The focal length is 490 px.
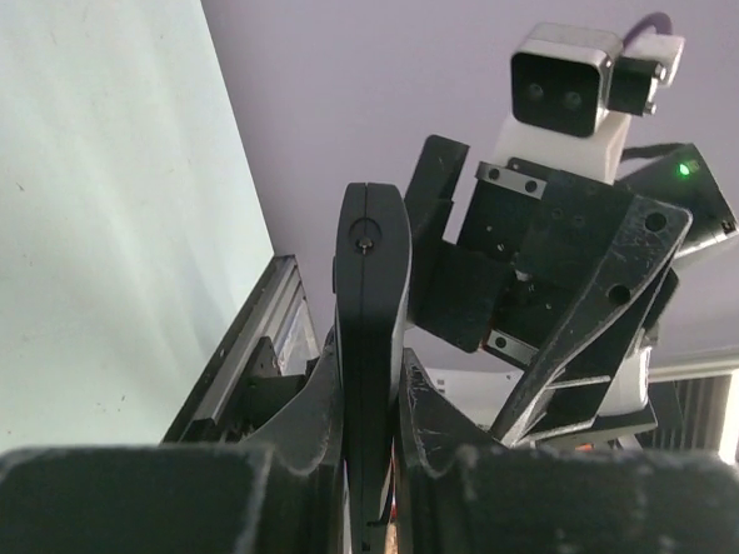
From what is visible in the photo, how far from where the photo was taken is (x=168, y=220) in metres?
0.439

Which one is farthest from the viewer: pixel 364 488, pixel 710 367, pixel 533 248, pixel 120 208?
pixel 710 367

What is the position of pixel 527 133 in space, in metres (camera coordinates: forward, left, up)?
(0.243, -0.079, 0.072)

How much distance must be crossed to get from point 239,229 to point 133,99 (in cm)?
21.2

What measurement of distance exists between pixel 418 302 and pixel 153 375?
0.242 metres

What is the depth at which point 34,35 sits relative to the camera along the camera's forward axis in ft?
1.018

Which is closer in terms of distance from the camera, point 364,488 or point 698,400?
point 364,488

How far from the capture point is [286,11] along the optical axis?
2.072 ft

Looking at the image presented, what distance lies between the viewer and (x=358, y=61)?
652mm

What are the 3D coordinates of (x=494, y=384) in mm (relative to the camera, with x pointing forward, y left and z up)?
(524, -135, -116)

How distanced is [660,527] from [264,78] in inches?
28.25

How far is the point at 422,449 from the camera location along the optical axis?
77mm

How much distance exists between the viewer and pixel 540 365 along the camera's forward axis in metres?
0.180

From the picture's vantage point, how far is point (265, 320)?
24.89 inches

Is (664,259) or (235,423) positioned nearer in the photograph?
(664,259)

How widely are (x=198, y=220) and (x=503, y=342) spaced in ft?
1.163

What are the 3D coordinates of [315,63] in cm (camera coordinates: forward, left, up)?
(65.8, 7.2, 28.7)

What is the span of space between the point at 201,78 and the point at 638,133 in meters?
0.560

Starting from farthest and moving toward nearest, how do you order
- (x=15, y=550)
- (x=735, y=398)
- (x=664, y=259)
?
(x=735, y=398)
(x=664, y=259)
(x=15, y=550)

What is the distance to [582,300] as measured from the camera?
190mm

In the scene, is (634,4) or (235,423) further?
(634,4)

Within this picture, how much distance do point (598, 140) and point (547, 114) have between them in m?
0.027

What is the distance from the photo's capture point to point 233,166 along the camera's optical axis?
604 mm
